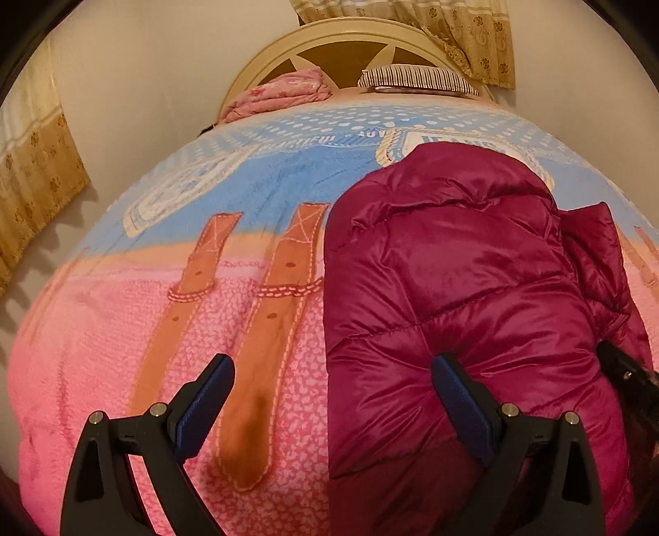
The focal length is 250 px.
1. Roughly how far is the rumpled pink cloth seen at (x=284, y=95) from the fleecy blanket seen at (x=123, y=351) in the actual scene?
Approx. 1274 mm.
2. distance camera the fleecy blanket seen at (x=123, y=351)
Approx. 173 mm.
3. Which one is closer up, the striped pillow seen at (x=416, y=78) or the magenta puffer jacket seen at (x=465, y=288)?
The magenta puffer jacket.
